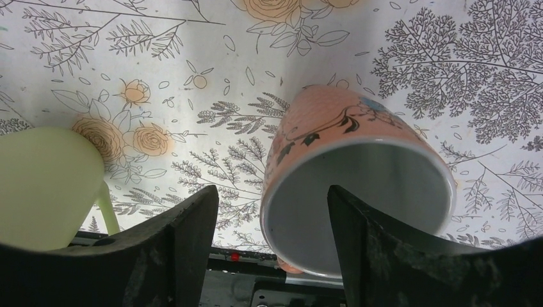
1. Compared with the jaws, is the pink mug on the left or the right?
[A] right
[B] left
A
